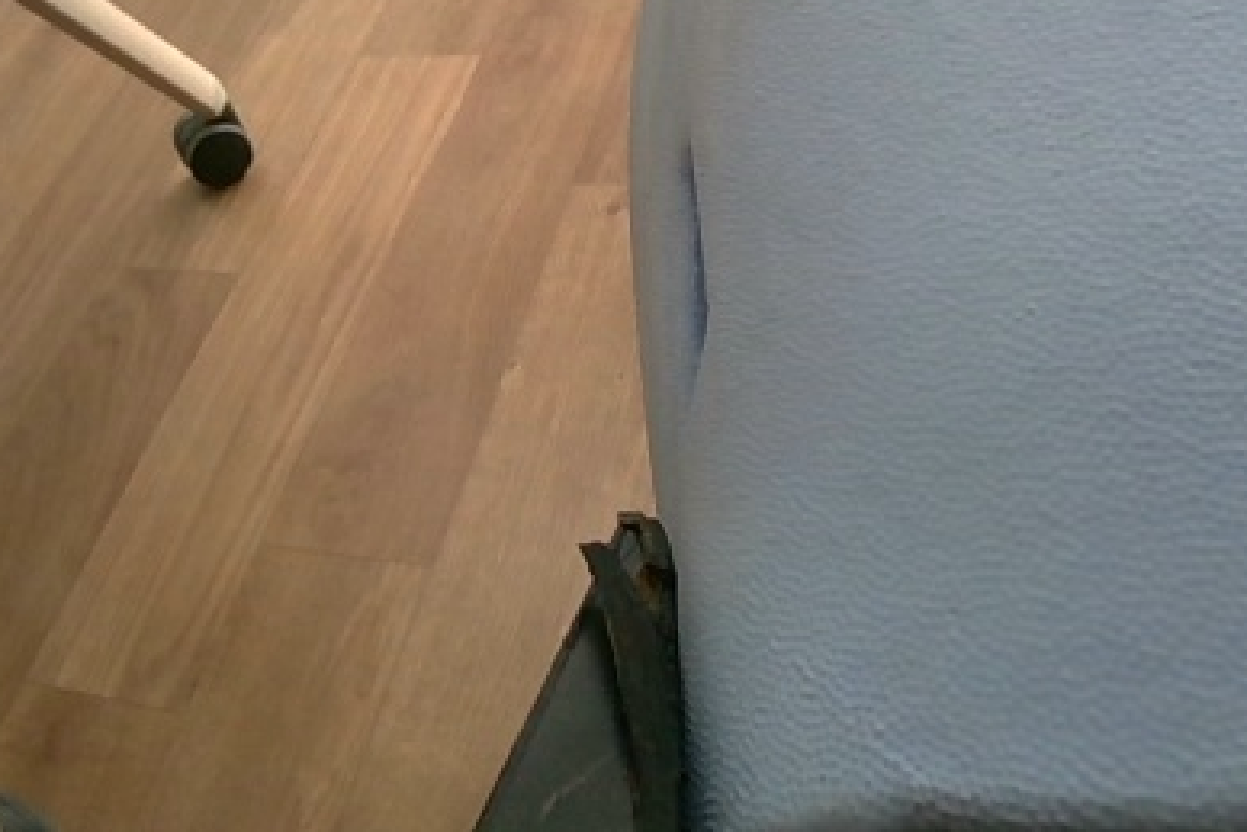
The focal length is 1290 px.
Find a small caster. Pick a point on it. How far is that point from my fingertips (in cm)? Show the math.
Where the fingertips would meet: pixel (685, 554), depth ≈ 10.2 cm
Small caster: pixel (213, 146), depth ≈ 93.9 cm
Forward = object depth - fingertip depth = 93.9 - 10.2 = 83.7 cm
Right of the fingertips ≈ -27.2 cm
Down from the fingertips ≈ -12.3 cm
Distance = √(forward² + right² + down²) = √(83.7² + (-27.2)² + (-12.3)²) = 88.9 cm
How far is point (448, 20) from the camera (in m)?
1.03
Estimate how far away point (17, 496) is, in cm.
80.5
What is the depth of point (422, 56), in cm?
100.2
